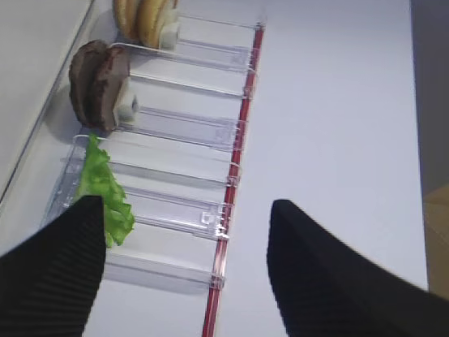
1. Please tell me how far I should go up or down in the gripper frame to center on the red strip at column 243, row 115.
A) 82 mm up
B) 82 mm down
B
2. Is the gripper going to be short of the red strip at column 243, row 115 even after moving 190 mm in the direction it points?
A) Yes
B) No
A
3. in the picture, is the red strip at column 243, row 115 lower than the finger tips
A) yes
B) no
B
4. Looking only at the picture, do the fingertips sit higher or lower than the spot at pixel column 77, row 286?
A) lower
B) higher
B
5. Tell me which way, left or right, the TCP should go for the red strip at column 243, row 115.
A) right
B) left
A
